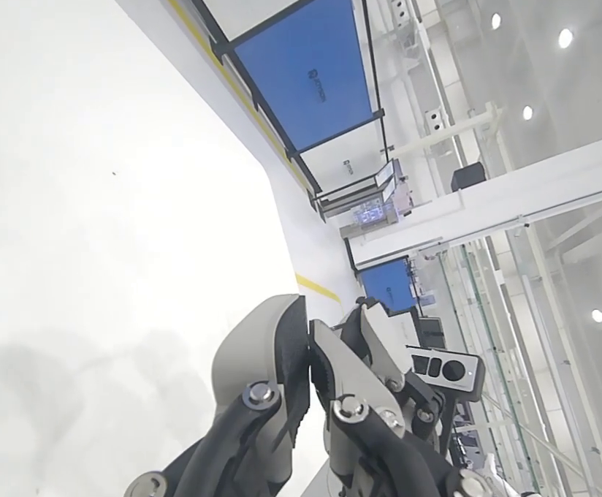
### what depth is pixel (361,160) at
3.34 m.

### Distance from camera: which is greater, pixel (112,361) or pixel (570,153)?
Pixel (570,153).

### What's the length of the vector from pixel (361,160) to pixel (160,32)?
2.07 m.

